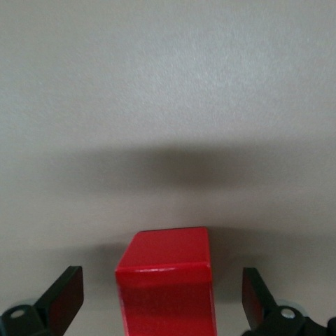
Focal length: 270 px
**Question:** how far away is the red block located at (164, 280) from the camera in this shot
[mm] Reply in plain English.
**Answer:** Looking through the camera, the red block located at (164, 280) is about 136 mm away.

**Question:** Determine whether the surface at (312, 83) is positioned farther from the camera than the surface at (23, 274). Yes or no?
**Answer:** no

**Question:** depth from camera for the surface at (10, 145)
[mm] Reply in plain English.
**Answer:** The image puts the surface at (10, 145) at a depth of 183 mm.

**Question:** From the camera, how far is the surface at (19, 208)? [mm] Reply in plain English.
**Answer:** From where the picture was taken, the surface at (19, 208) is about 190 mm away.

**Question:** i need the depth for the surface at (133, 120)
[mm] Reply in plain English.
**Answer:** The distance between the lens and the surface at (133, 120) is 171 mm.

